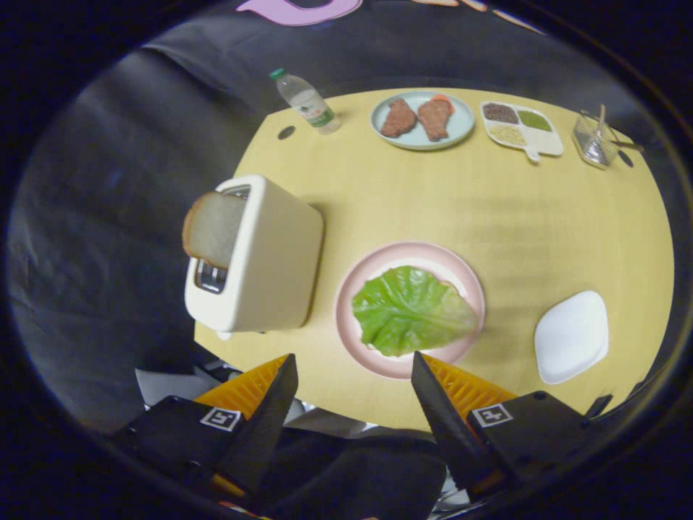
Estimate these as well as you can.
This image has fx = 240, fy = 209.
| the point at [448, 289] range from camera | 28 cm. |
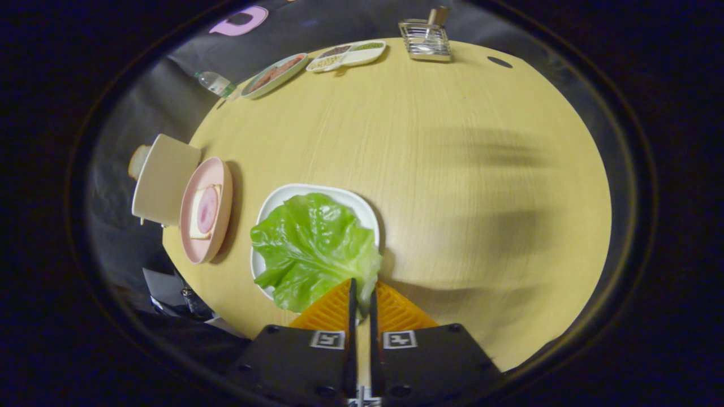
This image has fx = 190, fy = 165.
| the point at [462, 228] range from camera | 14 cm. |
